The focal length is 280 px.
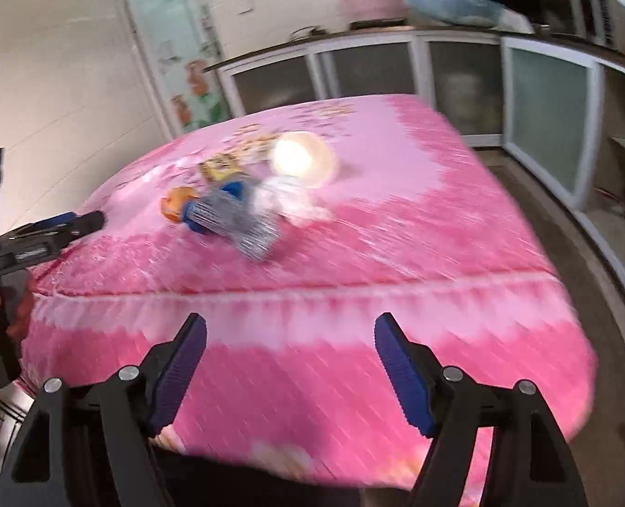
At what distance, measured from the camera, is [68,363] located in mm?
189

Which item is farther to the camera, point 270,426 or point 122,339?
point 122,339

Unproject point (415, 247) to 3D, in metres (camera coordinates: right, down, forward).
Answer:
(0.087, -0.005, 0.229)

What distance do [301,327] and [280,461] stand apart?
0.092 metres

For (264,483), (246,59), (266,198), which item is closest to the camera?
(264,483)

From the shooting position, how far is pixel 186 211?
275 mm

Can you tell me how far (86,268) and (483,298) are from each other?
1.522ft

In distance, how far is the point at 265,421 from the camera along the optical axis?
148mm

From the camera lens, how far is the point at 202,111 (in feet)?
6.744

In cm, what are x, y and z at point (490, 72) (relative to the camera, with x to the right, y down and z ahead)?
(89.6, -86.0, 96.9)

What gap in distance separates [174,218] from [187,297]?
160 millimetres

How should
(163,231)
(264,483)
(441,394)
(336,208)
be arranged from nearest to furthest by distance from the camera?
(441,394), (264,483), (336,208), (163,231)

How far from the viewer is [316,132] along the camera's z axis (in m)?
0.492

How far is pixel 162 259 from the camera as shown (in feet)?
0.929

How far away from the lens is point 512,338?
0.149 m

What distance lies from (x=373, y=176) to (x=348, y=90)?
3.346 feet

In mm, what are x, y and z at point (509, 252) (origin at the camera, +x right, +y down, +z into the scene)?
(170, 1, 202)

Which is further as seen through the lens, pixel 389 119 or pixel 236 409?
pixel 389 119

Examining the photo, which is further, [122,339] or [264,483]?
[122,339]

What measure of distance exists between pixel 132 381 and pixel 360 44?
1309 mm

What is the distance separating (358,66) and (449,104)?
488 mm

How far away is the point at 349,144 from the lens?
0.421 metres

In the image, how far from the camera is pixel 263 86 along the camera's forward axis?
1.131m
